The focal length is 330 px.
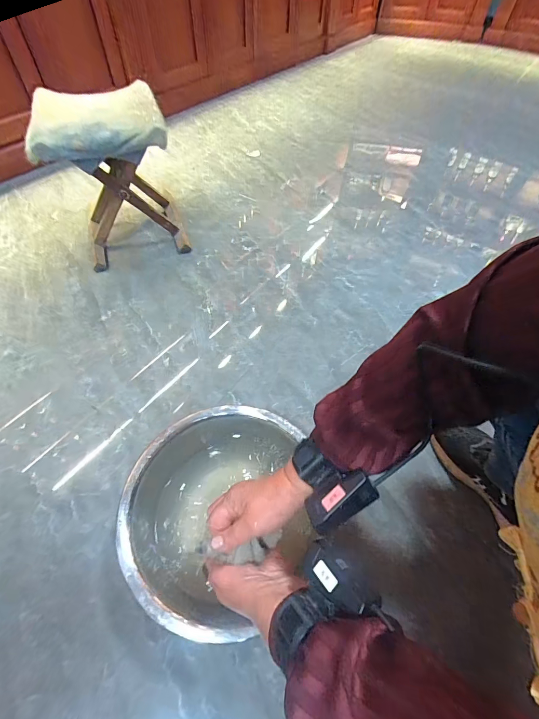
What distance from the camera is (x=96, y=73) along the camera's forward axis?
117.0cm

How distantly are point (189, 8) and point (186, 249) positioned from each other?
0.847 meters

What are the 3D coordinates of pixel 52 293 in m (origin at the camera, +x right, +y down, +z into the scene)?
(-0.533, -0.161, 0.810)

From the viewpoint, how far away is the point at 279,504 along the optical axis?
35.0cm

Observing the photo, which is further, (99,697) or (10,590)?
(10,590)

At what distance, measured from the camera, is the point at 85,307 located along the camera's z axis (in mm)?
788

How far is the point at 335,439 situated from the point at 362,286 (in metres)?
0.620

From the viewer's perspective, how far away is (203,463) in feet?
1.814

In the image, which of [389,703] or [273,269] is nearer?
[389,703]

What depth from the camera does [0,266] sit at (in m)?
0.846

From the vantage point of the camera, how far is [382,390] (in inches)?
12.89

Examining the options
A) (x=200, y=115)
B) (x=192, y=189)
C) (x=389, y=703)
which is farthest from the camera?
(x=200, y=115)

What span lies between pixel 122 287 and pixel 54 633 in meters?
0.681

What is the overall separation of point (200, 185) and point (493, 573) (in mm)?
1241

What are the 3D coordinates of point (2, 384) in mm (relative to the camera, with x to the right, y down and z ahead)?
(-537, 51, 664)

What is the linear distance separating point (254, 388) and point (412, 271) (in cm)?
57.4

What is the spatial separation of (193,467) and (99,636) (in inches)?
9.62

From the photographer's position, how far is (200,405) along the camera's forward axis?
66.8 cm

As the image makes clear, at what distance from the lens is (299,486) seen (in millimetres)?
354

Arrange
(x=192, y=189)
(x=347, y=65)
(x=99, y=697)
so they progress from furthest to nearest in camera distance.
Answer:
1. (x=347, y=65)
2. (x=192, y=189)
3. (x=99, y=697)

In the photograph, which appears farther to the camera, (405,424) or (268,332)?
(268,332)

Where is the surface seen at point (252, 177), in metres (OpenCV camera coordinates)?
(-0.061, -0.635, 1.152)

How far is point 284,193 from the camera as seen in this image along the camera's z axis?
3.643 ft
